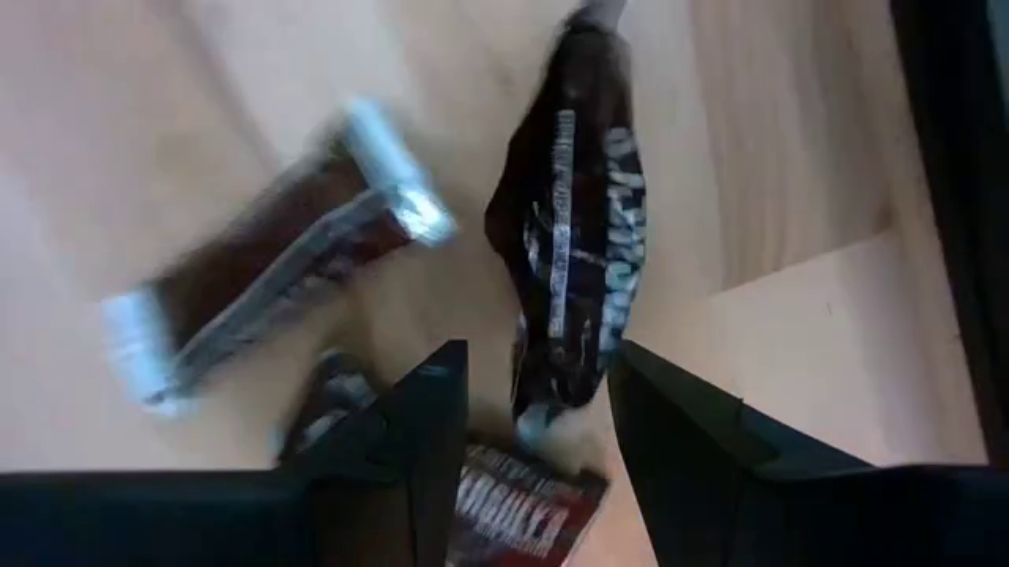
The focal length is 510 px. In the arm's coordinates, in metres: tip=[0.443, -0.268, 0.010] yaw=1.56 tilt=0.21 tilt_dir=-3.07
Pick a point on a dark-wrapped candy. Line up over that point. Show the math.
Dark-wrapped candy: at (576, 237)
Where the gripper would land: (551, 367)
Offset right in the image ≈ 0.004 m
Offset up in the image ≈ 0.028 m
Image right, in the arm's axes = (cos(yaw), sin(yaw)) = (cos(1.56), sin(1.56)) = (0.011, 1.000)
Image up, in the arm's axes = (-sin(yaw), cos(yaw)) = (-1.000, 0.011)
Move = offset right * image right + offset up * image up = 0.004 * (0.011, 1.000) + 0.028 * (-1.000, 0.011) = (-0.028, 0.004) m
Goal = tip + move = (0.443, -0.268) + (-0.028, 0.004) = (0.415, -0.264) m
Length of the move = sqrt((-0.028)^2 + 0.004^2) = 0.028 m
Already lined up (within 0.02 m)? 0.028 >= 0.02, so no
